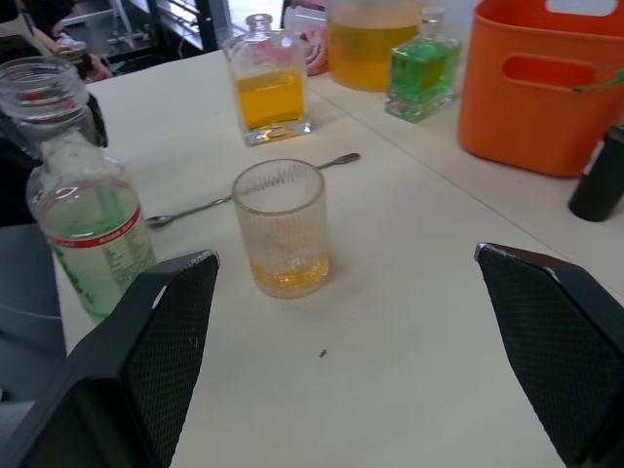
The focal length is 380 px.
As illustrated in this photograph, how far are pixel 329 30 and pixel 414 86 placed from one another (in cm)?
19.3

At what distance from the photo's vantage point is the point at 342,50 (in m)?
0.58

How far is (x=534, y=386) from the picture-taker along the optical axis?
78mm

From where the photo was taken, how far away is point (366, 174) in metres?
0.44

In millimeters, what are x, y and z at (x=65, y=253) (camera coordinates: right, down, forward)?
(-158, 14, 245)

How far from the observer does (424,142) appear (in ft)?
1.59

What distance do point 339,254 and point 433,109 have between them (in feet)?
1.00

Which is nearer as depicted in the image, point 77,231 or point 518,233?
point 77,231

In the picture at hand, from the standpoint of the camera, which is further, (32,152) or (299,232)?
(299,232)

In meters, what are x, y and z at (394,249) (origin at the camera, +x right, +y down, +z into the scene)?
(0.076, 0.016, 0.352)

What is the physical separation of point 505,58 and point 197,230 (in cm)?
34.4

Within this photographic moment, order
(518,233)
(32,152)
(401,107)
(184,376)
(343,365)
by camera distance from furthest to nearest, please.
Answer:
(401,107)
(518,233)
(343,365)
(32,152)
(184,376)

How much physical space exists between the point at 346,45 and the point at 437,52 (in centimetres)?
14.9

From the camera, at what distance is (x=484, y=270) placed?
0.337 feet

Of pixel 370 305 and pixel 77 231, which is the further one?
pixel 370 305

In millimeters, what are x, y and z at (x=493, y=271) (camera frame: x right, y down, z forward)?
(46, 10, 96)

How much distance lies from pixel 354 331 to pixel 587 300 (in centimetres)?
23.5

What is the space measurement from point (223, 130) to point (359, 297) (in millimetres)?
331

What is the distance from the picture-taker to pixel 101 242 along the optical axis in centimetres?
24.4

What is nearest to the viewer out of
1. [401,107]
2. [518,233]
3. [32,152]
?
[32,152]

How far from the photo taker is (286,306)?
0.31m

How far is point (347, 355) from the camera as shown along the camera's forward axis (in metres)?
0.28

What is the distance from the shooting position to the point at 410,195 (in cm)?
40.8
